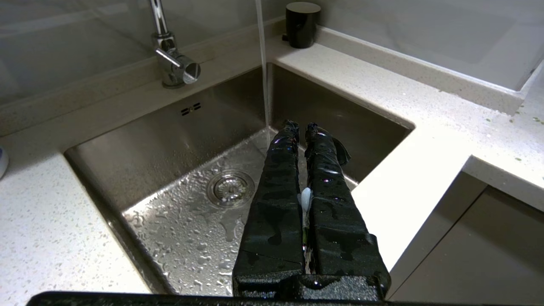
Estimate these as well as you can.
The spot at pixel <514, 82> lies at roughly 53.1 centimetres from the camera.
Seen from the camera, the spot at pixel <155, 20> lies at a depth of 50.9 centimetres.
distance from the spot at pixel <183, 288> to the spot at pixel <247, 28> is roughly 64.1 centimetres
From the viewpoint of this photo, the spot at pixel <183, 288> is 49.9 centimetres away.
The camera sees the spot at pixel <247, 28> at a depth of 74.3 centimetres.
